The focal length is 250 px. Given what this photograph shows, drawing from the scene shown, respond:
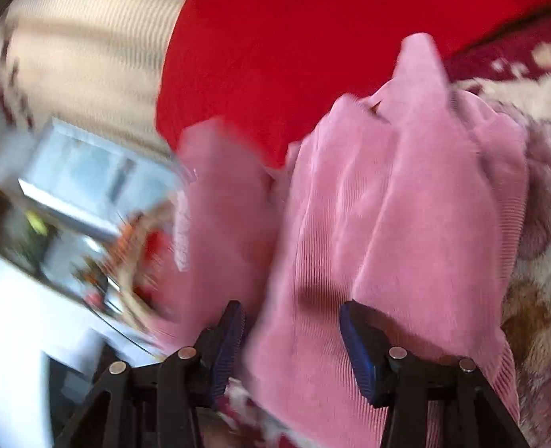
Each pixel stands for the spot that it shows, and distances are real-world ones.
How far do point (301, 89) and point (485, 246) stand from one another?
1.304 ft

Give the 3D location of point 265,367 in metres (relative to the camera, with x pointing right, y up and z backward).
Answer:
(-0.007, -0.086, -0.130)

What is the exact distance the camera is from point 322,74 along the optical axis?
1.096ft

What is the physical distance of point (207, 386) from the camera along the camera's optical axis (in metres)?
0.063

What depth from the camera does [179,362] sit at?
0.227 feet

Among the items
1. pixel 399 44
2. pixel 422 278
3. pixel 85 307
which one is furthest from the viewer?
pixel 85 307

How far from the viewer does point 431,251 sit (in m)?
0.089

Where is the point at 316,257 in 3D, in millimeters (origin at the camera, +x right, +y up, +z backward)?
(24, -19, -142)

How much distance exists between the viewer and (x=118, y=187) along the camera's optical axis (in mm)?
1214

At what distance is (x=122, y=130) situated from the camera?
45.72 inches

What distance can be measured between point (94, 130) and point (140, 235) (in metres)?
0.924

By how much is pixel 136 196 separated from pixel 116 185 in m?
0.147

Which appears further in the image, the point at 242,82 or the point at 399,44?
the point at 242,82

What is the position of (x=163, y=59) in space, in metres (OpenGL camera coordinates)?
(-0.463, 0.676, -0.758)

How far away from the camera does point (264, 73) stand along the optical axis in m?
0.413

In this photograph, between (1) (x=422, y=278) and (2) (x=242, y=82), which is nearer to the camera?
(1) (x=422, y=278)

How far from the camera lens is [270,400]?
0.395 feet

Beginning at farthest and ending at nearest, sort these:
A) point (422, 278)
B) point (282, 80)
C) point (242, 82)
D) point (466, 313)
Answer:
point (242, 82), point (282, 80), point (422, 278), point (466, 313)

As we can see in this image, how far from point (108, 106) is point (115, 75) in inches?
9.53

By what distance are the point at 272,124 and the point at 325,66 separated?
0.591ft

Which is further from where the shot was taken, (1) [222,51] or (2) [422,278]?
(1) [222,51]

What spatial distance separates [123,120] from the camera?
1084 mm

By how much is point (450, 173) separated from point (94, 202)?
61.15 inches
